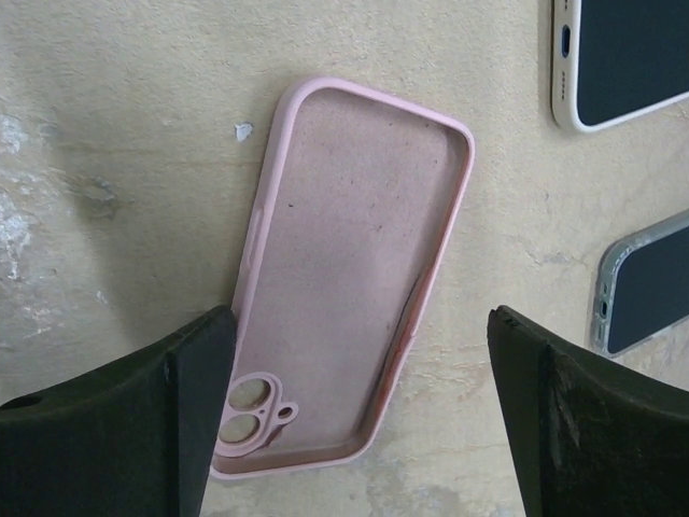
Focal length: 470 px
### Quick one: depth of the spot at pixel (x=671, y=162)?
9.3 inches

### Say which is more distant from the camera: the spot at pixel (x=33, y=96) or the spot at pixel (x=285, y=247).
the spot at pixel (x=285, y=247)

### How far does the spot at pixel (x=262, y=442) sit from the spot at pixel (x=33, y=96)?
5.8 inches

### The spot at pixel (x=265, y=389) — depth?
7.4 inches

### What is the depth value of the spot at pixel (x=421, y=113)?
6.4 inches

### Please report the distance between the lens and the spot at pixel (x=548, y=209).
8.3 inches

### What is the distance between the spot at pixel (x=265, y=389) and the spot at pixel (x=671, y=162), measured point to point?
9.1 inches

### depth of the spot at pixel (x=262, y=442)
7.7 inches

